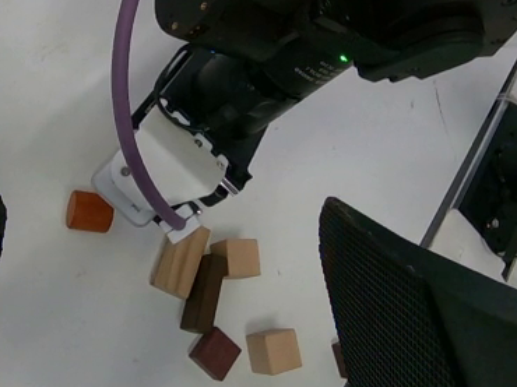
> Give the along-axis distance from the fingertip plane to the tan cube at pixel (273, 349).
Roughly 6.6 cm.
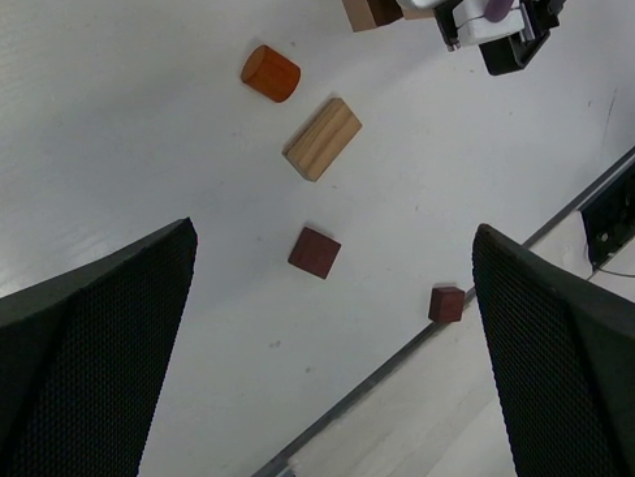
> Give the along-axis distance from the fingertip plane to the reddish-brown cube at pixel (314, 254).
Roughly 11.3 cm.
